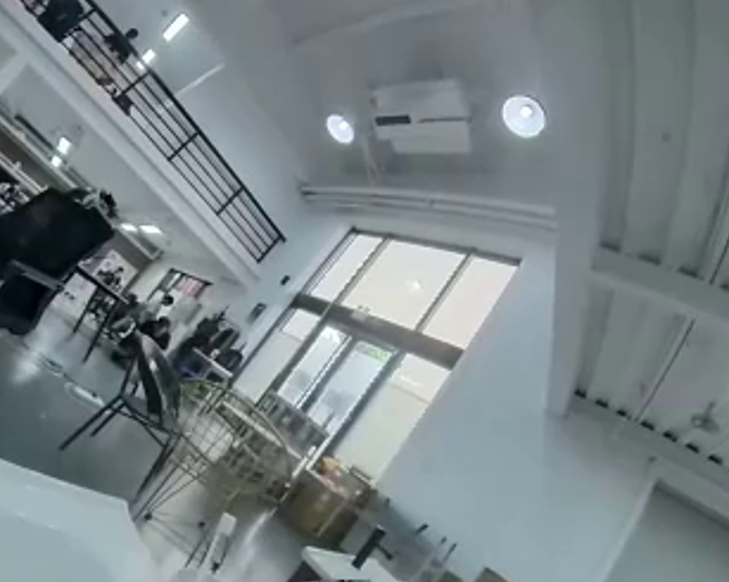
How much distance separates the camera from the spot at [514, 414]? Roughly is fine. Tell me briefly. I'd estimate 3.5 meters.
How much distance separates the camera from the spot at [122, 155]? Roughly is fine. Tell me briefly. I'd estimate 4.8 meters.
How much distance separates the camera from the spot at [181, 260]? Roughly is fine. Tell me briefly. I'd estimate 6.9 meters.
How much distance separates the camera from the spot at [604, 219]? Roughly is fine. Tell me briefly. I'd estimate 1.9 meters.
